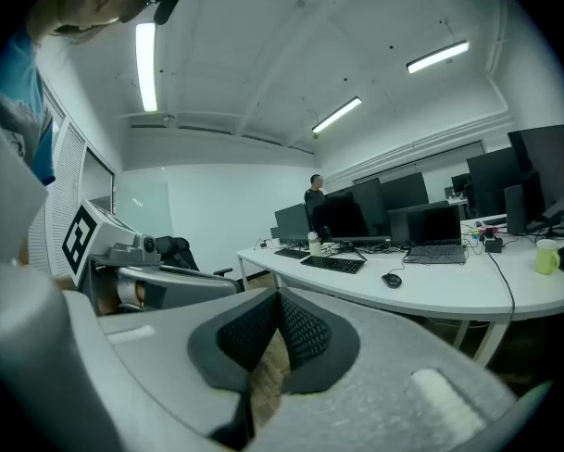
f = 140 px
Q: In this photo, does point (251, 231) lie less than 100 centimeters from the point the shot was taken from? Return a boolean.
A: false
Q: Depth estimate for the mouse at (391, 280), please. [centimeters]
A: 45.3 centimeters
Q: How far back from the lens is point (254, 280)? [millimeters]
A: 2678 millimeters
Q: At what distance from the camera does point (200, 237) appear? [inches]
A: 88.7 inches
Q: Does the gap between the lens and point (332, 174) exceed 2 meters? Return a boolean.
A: true
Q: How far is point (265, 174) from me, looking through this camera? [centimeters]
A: 314.9 centimeters
